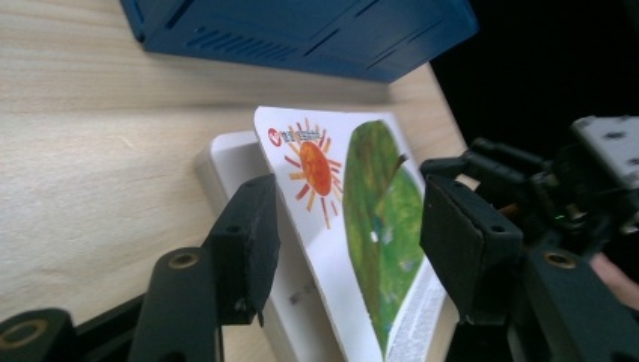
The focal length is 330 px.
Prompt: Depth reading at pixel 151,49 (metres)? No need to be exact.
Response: 0.12

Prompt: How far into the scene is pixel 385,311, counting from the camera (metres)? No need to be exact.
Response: 0.15

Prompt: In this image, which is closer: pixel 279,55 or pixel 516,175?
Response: pixel 279,55

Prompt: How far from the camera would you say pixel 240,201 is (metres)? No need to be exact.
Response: 0.08

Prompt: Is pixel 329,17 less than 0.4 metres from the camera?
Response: Yes

